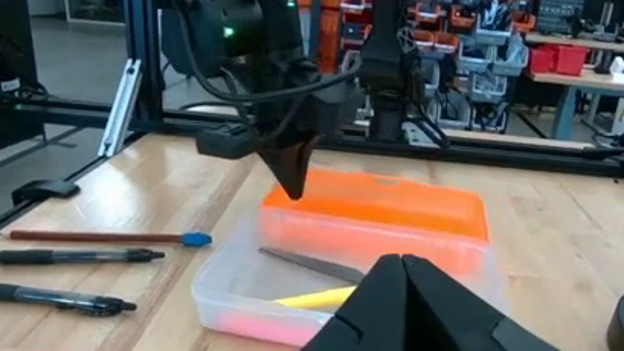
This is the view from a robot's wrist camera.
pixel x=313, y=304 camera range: 35 centimetres.
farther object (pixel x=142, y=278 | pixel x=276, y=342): Pixel x=142, y=278.
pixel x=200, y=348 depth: 33 centimetres.
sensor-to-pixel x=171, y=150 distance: 68 centimetres.
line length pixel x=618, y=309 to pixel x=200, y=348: 30 centimetres.
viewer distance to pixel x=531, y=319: 37 centimetres.
